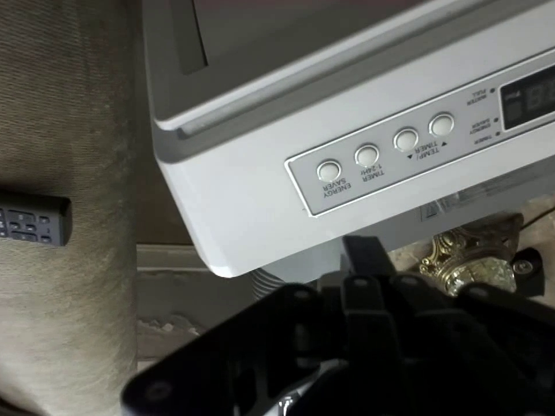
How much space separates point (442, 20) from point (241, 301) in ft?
4.058

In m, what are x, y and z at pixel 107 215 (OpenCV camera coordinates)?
(-0.189, 0.009, 0.478)

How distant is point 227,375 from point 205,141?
0.186m

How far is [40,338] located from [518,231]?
2.427 ft

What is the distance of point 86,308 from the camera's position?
0.553 m

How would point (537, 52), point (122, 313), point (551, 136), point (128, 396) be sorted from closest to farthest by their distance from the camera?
point (128, 396) < point (537, 52) < point (551, 136) < point (122, 313)

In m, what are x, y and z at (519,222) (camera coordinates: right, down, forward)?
(0.406, 0.024, 0.703)

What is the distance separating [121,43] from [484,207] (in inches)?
13.49

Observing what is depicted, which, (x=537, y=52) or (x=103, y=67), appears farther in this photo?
(x=103, y=67)

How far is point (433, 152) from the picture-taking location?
26.3cm

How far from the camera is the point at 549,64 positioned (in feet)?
0.778

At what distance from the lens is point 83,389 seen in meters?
0.680

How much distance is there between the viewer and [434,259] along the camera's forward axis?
713 millimetres

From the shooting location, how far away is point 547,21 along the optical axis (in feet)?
0.738

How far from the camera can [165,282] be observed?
4.623ft

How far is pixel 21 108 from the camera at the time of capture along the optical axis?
340 millimetres

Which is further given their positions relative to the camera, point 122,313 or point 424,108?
point 122,313
